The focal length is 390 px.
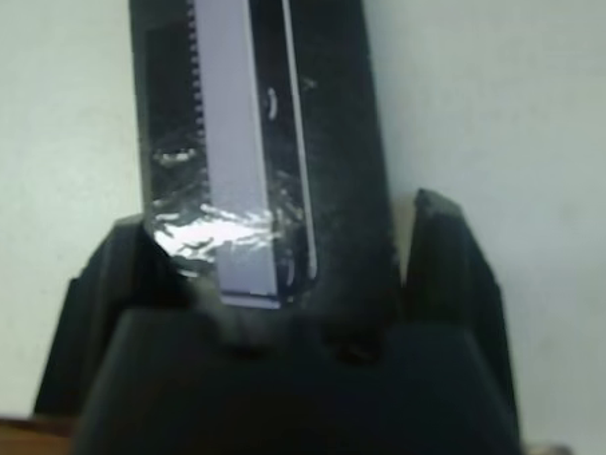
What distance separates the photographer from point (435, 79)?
0.103 metres

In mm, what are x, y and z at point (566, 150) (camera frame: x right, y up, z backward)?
(63, 18, -101)

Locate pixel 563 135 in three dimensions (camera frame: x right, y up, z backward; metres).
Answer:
(0.063, 0.022, -0.102)

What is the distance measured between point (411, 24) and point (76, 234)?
0.098 metres

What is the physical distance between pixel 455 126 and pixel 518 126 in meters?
0.015

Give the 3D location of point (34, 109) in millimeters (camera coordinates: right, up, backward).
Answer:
(-67, 29, -94)

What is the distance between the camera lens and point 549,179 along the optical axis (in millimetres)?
101

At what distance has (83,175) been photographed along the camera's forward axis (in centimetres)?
9.4

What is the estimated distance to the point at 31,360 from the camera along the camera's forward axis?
92 millimetres

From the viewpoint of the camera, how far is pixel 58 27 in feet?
0.317

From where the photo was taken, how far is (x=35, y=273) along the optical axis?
0.302ft

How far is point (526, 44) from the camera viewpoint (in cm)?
10.2

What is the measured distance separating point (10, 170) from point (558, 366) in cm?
14.3

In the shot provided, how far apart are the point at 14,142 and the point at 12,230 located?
0.022m

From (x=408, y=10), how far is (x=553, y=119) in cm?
4.4

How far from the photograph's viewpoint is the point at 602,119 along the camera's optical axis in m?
0.101

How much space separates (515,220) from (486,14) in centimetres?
5.1

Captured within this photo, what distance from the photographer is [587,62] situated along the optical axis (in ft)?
0.332
